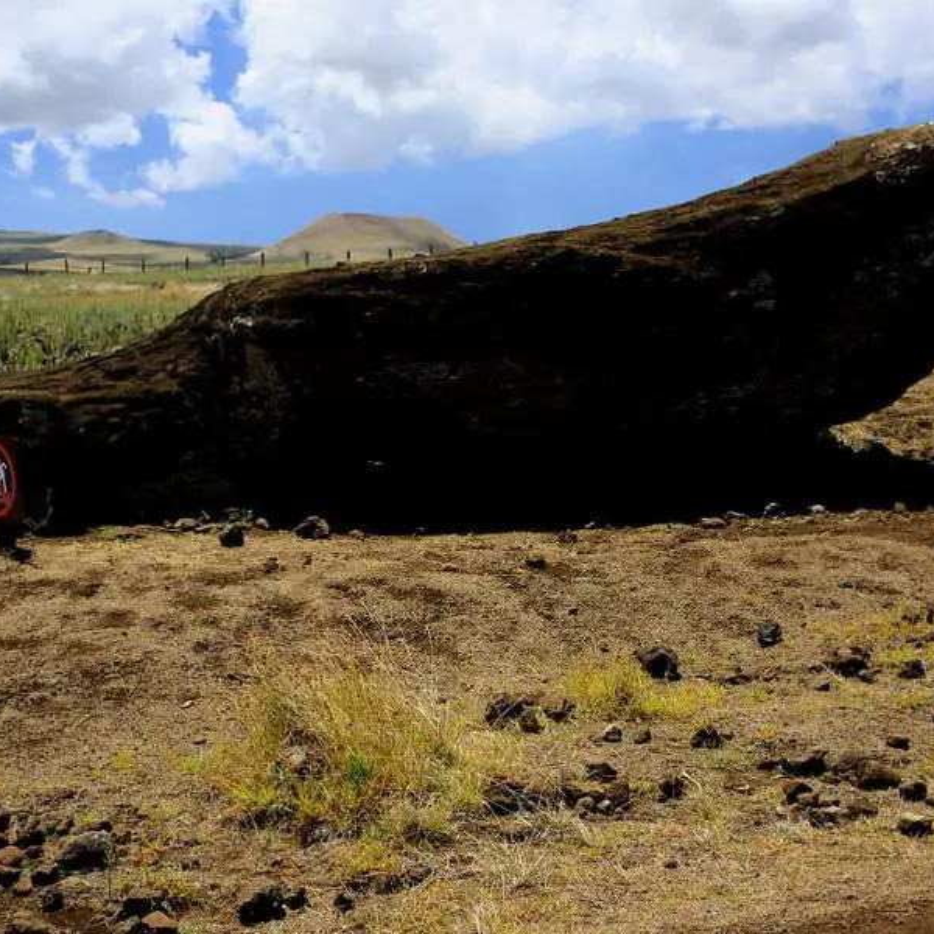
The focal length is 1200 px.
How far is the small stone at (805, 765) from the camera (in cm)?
445.3
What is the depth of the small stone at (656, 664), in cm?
572.3
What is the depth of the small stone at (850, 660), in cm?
561.7
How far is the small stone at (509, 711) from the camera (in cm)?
529.3
